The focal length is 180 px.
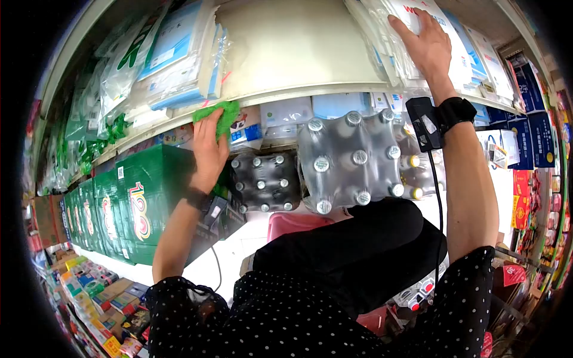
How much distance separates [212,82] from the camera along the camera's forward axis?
0.956 feet

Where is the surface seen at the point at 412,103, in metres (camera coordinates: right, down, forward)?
(0.137, -0.100, 0.190)

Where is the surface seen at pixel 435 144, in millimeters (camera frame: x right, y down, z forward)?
(158, -44, 177)

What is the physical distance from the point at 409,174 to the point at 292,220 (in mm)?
529

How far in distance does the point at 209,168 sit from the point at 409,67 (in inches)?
15.24

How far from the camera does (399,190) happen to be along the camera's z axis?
12.45 inches

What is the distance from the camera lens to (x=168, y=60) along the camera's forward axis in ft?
0.65

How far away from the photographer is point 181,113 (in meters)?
0.32

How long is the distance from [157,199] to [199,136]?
0.17m

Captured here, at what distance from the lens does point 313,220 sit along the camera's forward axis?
2.608 feet

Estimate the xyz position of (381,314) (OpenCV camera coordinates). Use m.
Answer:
(0.325, 0.563, 0.580)

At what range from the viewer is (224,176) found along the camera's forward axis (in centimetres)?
63.0

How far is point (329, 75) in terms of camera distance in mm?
336

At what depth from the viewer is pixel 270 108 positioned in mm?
588

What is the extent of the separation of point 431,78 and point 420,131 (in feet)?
0.29

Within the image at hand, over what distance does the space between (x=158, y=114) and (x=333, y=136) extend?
39.2 cm

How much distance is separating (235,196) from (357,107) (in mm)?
587

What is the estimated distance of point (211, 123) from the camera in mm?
295
